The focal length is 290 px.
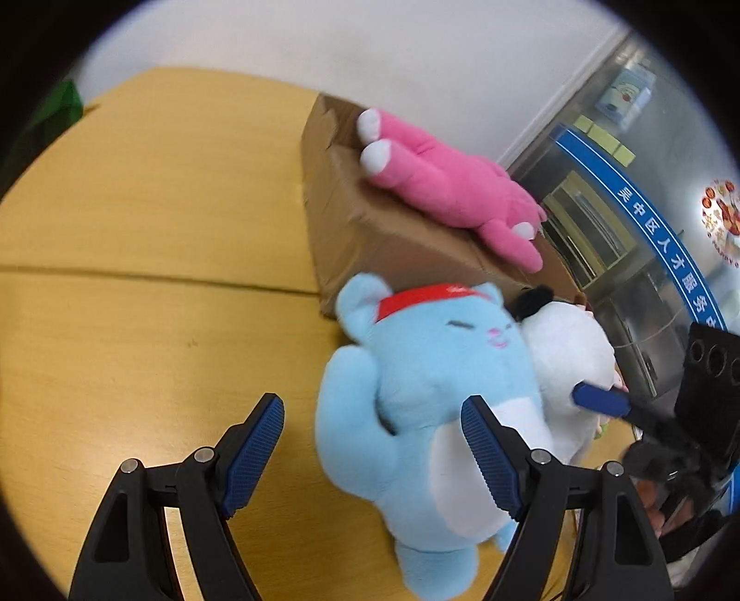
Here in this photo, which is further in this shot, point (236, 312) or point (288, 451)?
point (236, 312)

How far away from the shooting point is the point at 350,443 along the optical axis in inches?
4.12

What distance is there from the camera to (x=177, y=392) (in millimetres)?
142

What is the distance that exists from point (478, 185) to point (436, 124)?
655 mm

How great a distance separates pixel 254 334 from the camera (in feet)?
0.623

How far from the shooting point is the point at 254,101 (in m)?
0.414

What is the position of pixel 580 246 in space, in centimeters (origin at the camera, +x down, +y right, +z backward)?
(-26.3, 76.5, -81.0)

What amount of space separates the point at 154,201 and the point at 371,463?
281 millimetres

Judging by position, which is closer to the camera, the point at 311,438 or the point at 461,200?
the point at 311,438

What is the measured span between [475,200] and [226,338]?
0.356m

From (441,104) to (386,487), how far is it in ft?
3.372

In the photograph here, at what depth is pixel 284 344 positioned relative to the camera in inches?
7.76

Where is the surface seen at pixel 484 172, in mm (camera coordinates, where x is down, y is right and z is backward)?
(-225, 176, -372)

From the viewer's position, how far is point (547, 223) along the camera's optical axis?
3.023ft

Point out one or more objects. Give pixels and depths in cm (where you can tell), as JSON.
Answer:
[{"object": "light-blue plush cat", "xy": [430, 384]}, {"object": "cardboard box", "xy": [370, 231]}, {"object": "wooden table", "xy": [139, 222], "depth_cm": 17.8}]

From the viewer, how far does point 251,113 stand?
377 millimetres

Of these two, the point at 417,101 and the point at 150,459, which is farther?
the point at 417,101

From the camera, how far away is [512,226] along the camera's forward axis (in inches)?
15.69
